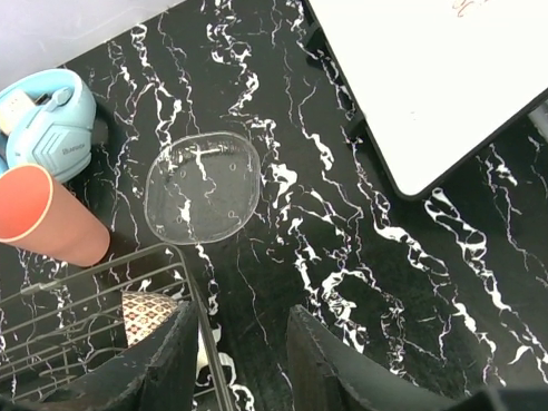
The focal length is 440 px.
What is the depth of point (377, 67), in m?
0.456
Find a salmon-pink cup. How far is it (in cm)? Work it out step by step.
Position in the image: (52, 232)
Endpoints: (21, 248), (71, 195)
Apparent size = √((71 − 21)² + (248 − 195)²) = 73 px
Physical size ≈ 7.3 cm
Distance from the camera = focal length × physical size / apparent size = 440 × 7.3 / 73 = 44.0 cm
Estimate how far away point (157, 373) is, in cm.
8.8
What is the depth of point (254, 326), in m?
0.462
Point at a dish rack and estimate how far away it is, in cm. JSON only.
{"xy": [47, 334], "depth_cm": 53.1}
